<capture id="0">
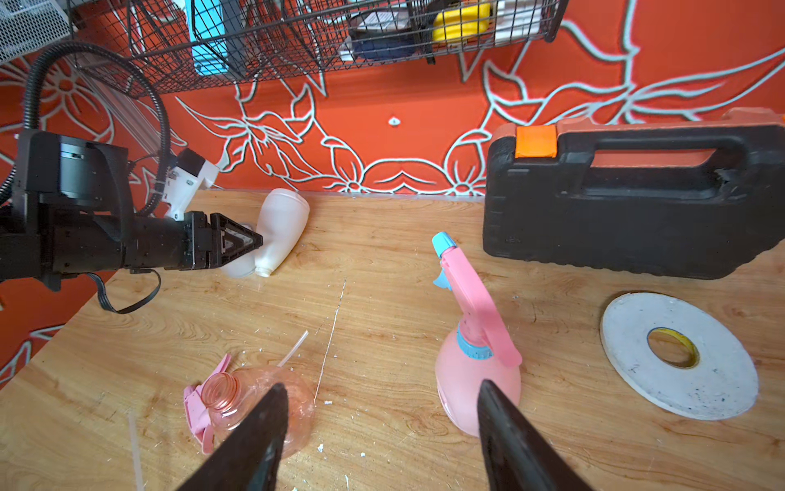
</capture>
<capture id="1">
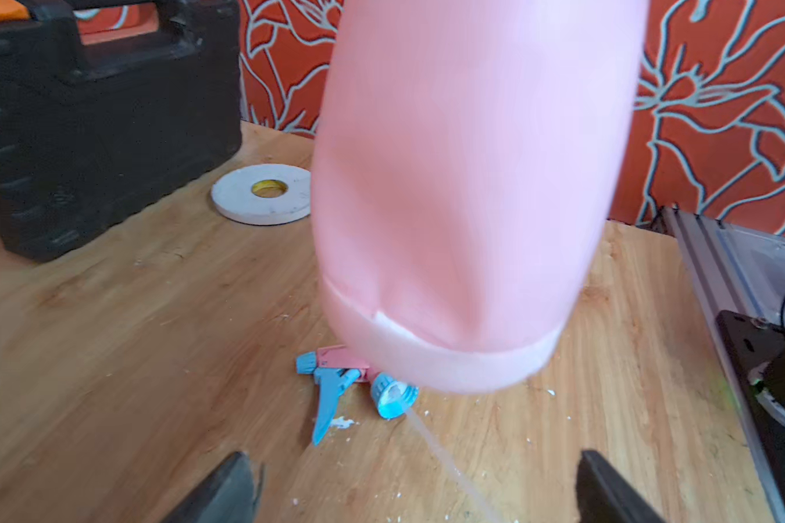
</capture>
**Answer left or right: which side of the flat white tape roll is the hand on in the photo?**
right

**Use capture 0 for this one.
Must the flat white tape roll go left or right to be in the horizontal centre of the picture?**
left

